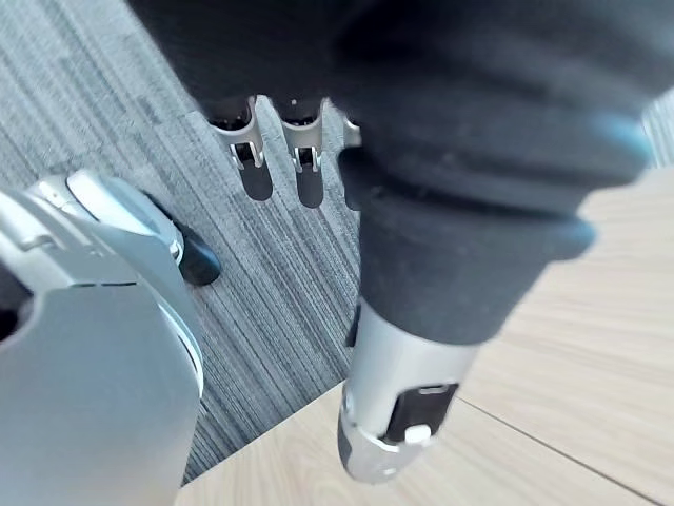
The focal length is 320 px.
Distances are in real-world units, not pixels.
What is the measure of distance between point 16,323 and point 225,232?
1.464ft

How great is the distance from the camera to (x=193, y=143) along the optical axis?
1.817 ft

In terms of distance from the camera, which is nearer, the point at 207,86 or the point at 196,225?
the point at 207,86

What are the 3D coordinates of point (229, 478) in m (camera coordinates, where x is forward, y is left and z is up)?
(0.569, 0.209, -0.380)

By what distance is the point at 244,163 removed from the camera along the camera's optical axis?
16.1cm

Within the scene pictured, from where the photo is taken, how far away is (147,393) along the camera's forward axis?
0.17 meters

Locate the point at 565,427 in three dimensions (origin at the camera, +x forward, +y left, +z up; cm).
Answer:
(34.1, -23.0, -17.4)

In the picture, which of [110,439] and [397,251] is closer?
[397,251]

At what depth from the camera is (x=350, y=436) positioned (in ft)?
0.25

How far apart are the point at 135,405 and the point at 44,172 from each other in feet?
1.66

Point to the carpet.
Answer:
(116, 117)

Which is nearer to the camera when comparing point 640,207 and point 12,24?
point 12,24

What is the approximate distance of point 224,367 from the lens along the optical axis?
1.875ft

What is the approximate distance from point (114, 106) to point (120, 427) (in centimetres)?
55.0

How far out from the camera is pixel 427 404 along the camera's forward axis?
0.07m

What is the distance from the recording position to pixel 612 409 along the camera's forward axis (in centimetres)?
33.0

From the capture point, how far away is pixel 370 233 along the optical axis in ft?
0.17

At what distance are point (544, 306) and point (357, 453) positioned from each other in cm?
56.6
